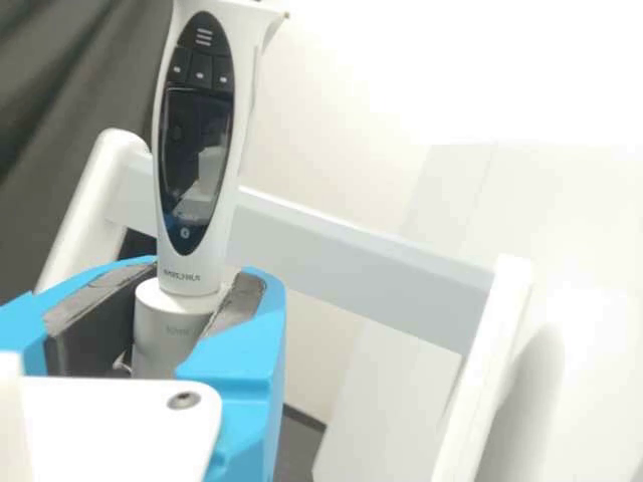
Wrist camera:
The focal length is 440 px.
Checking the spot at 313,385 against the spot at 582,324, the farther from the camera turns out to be the spot at 313,385.
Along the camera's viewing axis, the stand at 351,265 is 262 mm out.
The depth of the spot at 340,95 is 1099 mm.
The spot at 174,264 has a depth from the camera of 114 mm.
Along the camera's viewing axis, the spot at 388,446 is 397 mm out.
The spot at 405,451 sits 368 mm from the camera.
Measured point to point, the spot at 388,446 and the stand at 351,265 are 222 mm apart.
